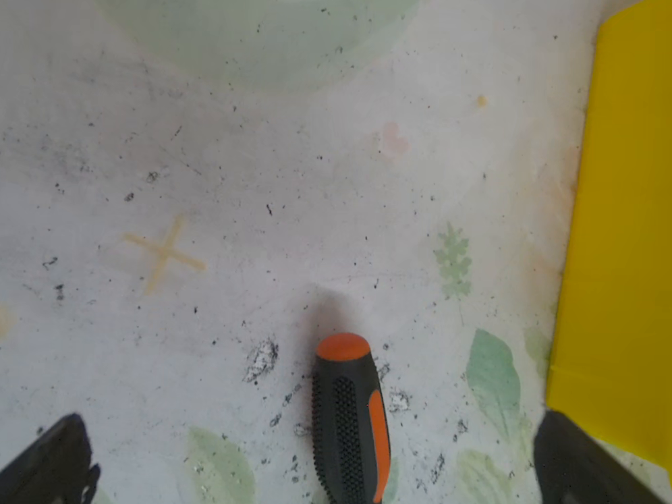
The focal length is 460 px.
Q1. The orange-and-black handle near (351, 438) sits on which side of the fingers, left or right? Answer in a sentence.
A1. Relative to the gripper, the orange-and-black handle near (351, 438) is on the right.

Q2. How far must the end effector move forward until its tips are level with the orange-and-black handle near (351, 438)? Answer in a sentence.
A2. The along-axis distance from the fingertips to the orange-and-black handle near (351, 438) works out to 2.1 in.

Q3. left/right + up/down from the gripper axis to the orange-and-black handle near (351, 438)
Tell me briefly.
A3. It's 0.6 in right and 2.9 in down.

